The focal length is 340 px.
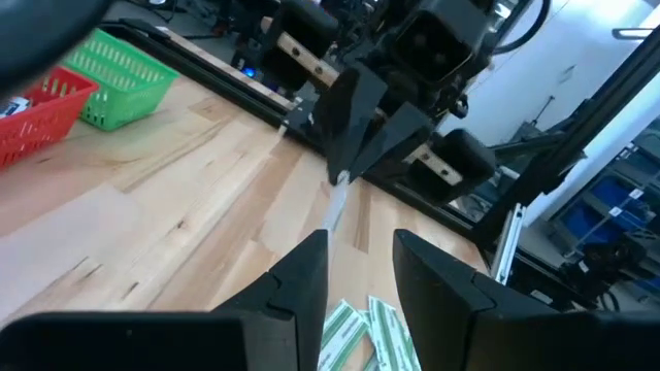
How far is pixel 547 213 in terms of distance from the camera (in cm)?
385.7

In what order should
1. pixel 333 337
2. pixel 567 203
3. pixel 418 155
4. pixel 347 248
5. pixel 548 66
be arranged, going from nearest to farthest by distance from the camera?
pixel 418 155 < pixel 333 337 < pixel 347 248 < pixel 548 66 < pixel 567 203

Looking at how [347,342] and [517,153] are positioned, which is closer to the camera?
[347,342]

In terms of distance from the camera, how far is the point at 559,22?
315.1 cm

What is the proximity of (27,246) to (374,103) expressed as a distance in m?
0.237

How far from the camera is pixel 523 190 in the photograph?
1.866ft

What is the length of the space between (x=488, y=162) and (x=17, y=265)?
30.9cm

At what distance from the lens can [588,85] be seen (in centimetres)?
346.6

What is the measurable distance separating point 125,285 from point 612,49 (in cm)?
448.6

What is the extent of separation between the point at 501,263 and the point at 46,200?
1.906ft

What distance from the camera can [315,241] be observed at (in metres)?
0.095

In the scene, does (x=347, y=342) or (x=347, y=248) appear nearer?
(x=347, y=342)

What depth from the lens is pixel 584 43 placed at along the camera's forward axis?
325.9 cm

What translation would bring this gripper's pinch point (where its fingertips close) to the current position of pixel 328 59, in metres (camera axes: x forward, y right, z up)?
(0.123, -0.013, 0.109)

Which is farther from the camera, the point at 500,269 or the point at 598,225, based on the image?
the point at 598,225

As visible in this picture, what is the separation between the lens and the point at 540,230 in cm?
387.1

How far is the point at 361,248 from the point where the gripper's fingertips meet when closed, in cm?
30.4

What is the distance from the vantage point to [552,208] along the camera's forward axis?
380.3 cm

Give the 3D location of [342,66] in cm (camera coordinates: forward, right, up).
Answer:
(23.2, 0.7, 8.5)

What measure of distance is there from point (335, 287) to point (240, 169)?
0.189 m

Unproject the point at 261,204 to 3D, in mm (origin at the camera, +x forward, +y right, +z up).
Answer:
(376, -80, -18)

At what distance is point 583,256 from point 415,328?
0.748 metres

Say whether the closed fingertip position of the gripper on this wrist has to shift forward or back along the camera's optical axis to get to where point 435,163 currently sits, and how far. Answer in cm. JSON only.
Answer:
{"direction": "forward", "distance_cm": 14.1}

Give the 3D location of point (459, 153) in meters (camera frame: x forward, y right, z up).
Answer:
(0.243, 0.093, 0.026)

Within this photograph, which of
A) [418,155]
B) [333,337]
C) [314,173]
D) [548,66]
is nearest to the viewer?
[418,155]

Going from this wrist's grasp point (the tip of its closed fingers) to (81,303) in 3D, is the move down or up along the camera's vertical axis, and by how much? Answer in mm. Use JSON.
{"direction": "down", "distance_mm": 50}

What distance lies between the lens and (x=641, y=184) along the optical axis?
10.963 feet
